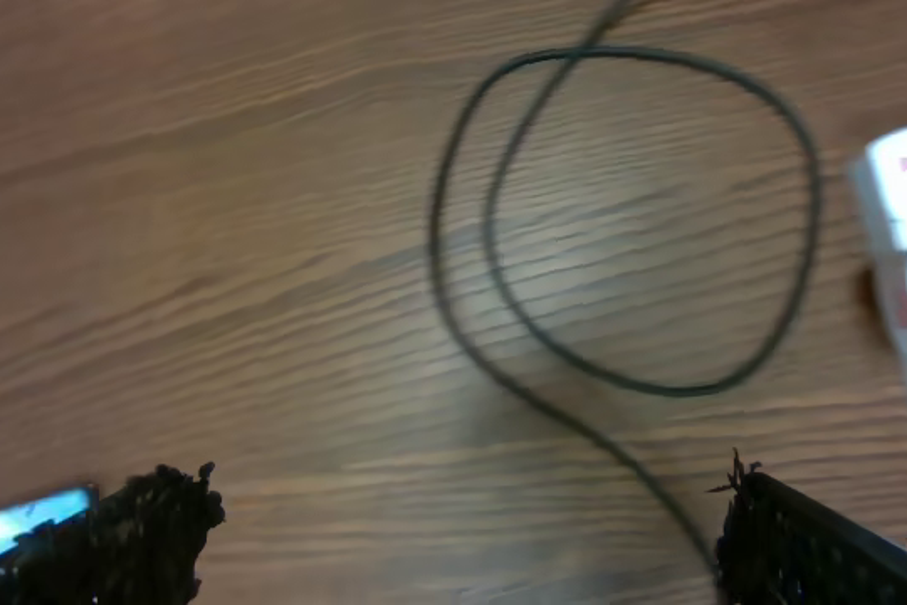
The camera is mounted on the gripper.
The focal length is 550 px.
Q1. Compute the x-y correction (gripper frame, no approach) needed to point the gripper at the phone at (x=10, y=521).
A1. left: 26.7 cm; down: 17.6 cm

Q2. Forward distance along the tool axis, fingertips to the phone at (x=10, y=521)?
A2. approximately 15.7 cm

